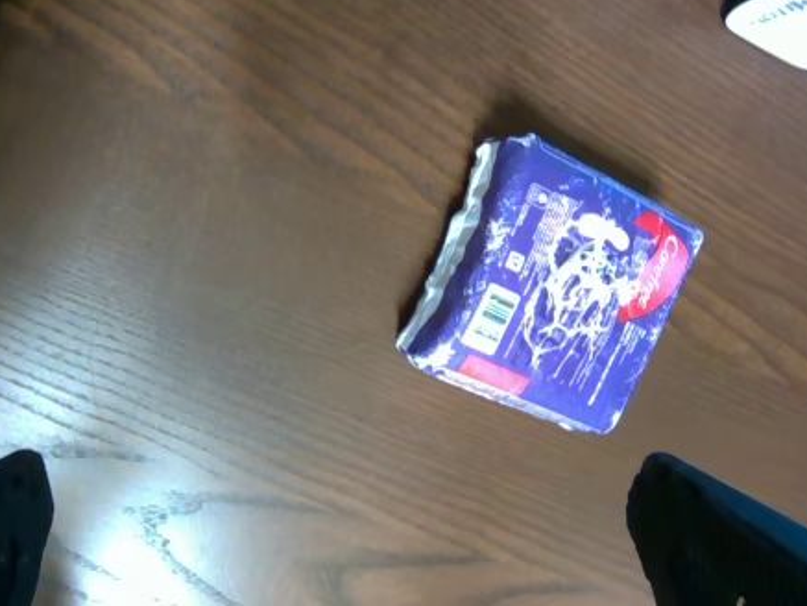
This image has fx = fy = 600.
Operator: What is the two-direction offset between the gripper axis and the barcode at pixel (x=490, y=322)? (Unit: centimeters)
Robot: The sideways and vertical offset from the gripper's axis to the barcode at pixel (x=490, y=322) is 8 cm right and 8 cm down.
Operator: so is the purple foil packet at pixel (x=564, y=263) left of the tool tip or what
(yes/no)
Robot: No.
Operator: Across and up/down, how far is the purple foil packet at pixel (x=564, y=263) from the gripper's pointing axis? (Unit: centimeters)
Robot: It's 11 cm right and 5 cm down in the gripper's frame.
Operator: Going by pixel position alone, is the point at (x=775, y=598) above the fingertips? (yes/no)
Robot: No.
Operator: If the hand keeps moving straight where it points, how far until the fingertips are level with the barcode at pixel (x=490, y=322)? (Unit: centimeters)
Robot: The barcode at pixel (x=490, y=322) is 19 cm ahead.
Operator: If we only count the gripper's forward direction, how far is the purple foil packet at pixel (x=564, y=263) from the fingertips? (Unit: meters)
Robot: 0.20 m or so.
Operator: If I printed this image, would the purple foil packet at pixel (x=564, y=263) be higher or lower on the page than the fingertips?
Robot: In the image, the purple foil packet at pixel (x=564, y=263) appears higher than the fingertips.
